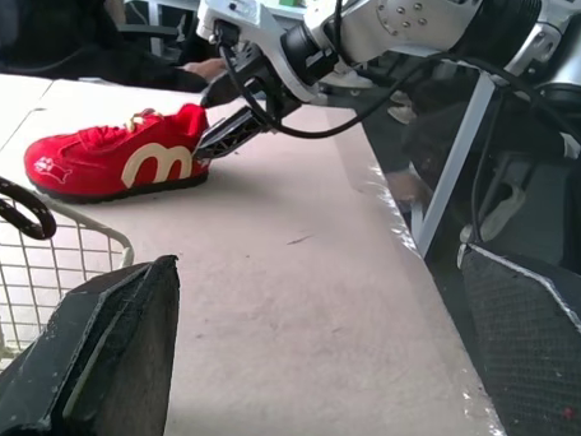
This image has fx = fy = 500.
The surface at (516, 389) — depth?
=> It's roughly 8.0 cm from the lens.
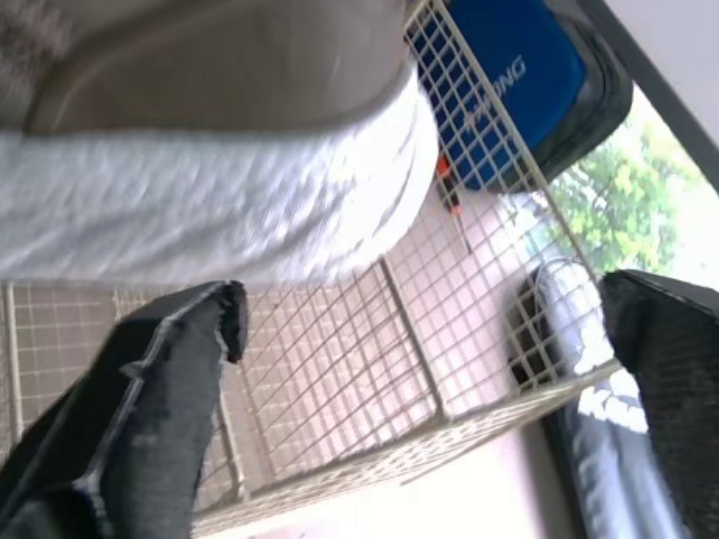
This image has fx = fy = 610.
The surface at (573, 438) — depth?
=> It's roughly 49.6 cm from the lens.
